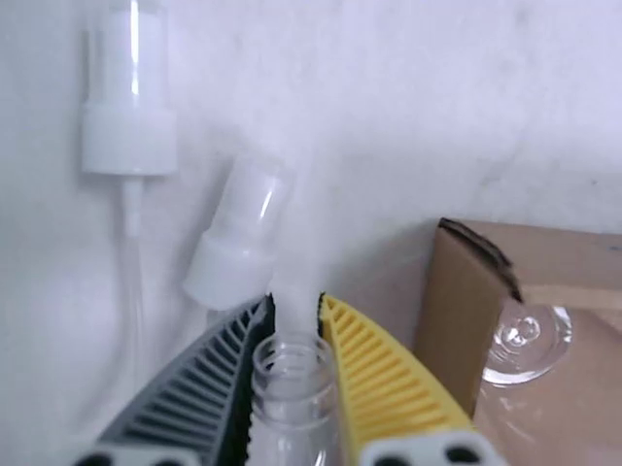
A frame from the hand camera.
Question: depth of the surface at [576, 47]
Answer in a sentence.
Answer: From the lens, the surface at [576, 47] is about 5.2 in away.

Question: If I'm looking through this camera, how far away is the surface at [315, 116]? Answer in a sentence.
Answer: The scene depth at the surface at [315, 116] is 5.3 in.

Question: I'd like to know which is nearer the camera: the surface at [46, 387] or the surface at [397, 46]. Answer in a sentence.
Answer: Between the surface at [46, 387] and the surface at [397, 46], the lens is nearest to the surface at [397, 46].

Question: Estimate how far from the lens the surface at [17, 27] is. Answer in a sentence.
Answer: The depth of the surface at [17, 27] is 4.8 in.

Question: Could you estimate how far the surface at [286, 244] is from the camera? Answer in a sentence.
Answer: Looking through the camera, the surface at [286, 244] is about 5.8 in away.

Question: Please compute the straight-line distance between the surface at [46, 387] and the surface at [286, 244]. Answer in a sentence.
Answer: A string stretched from the surface at [46, 387] to the surface at [286, 244] would measure 4.0 in.

